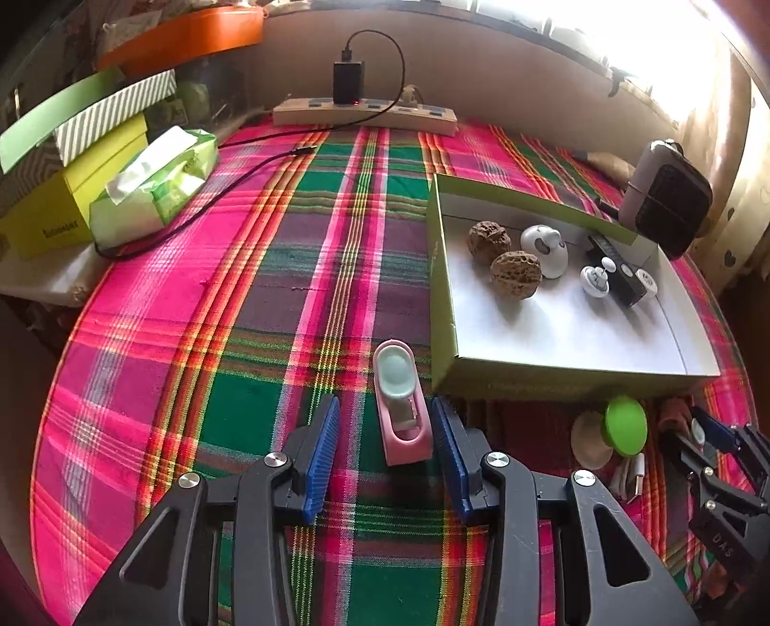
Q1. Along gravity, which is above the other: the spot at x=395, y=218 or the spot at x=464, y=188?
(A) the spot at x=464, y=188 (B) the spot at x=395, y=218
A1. (A)

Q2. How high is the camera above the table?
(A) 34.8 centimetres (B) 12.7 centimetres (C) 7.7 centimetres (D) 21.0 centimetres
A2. (B)

